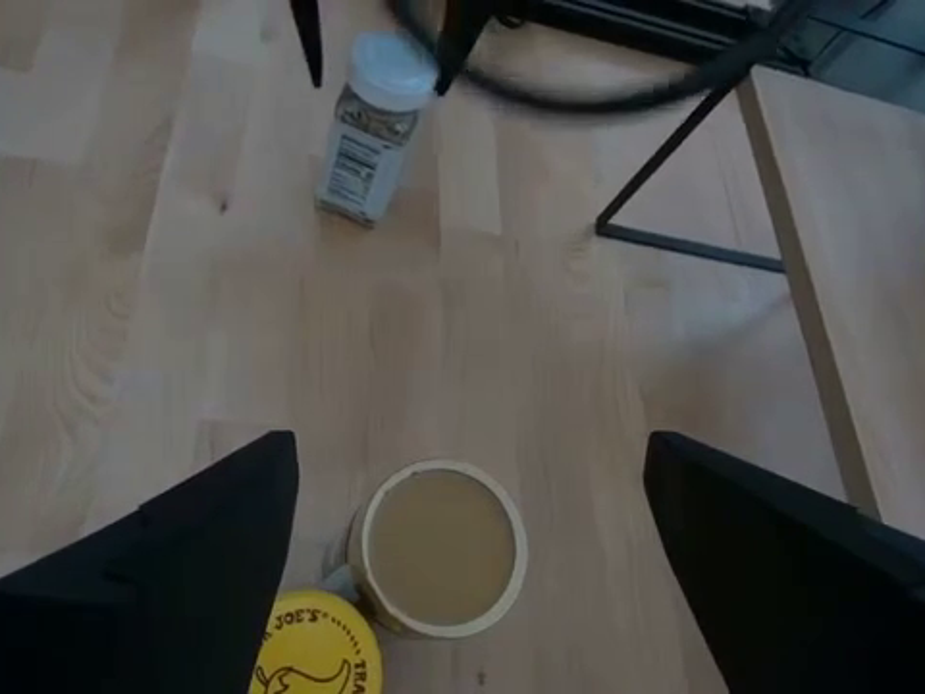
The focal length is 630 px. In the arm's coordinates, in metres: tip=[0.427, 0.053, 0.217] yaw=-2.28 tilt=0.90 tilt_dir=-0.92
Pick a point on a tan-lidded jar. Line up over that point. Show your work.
Tan-lidded jar: at (446, 550)
Spot straight below the gripper: (357, 567)
Gap right in the picture ≈ 0.030 m
Gap up in the picture ≈ 0.007 m
Picture right, in the arm's axes = (cos(yaw), sin(yaw)) = (cos(-2.28), sin(-2.28)) = (-0.651, -0.759)
Picture up, in the arm's axes = (-sin(yaw), cos(yaw)) = (0.759, -0.651)
Move = gap right × picture right + gap up × picture up = 0.030 × (-0.651, -0.759) + 0.007 × (0.759, -0.651) = (-0.014, -0.027) m
New position = tip + move = (0.427, 0.053) + (-0.014, -0.027) = (0.413, 0.026) m
Length of the move = √((-0.014)² + (-0.027)²) = 0.030 m
Lined up before moving (within 0.02 m)? 0.030 ≥ 0.02, so no
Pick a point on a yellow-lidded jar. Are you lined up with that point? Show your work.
Yellow-lidded jar: at (315, 646)
Spot straight below the gripper: (357, 567)
Gap right in the picture ≈ -0.012 m
Gap up in the picture ≈ -0.024 m
Picture right, in the arm's axes = (cos(yaw), sin(yaw)) = (cos(-2.28), sin(-2.28)) = (-0.651, -0.759)
Picture up, in the arm's axes = (-sin(yaw), cos(yaw)) = (0.759, -0.651)
Move = gap right × picture right + gap up × picture up = -0.012 × (-0.651, -0.759) + (-0.024) × (0.759, -0.651) = (-0.010, 0.025) m
New position = tip + move = (0.427, 0.053) + (-0.010, 0.025) = (0.417, 0.078) m
Length of the move = √((-0.010)² + 0.025²) = 0.027 m
Lined up (within 0.02 m)? 0.027 ≥ 0.02, so no
